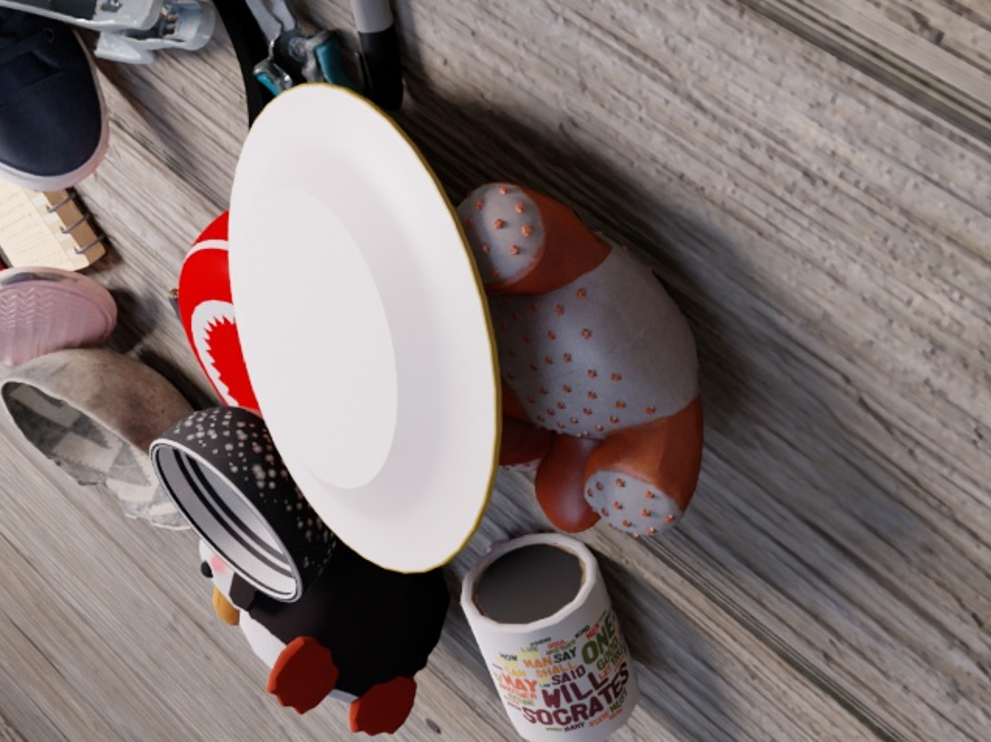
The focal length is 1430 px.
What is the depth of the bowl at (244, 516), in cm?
81.8
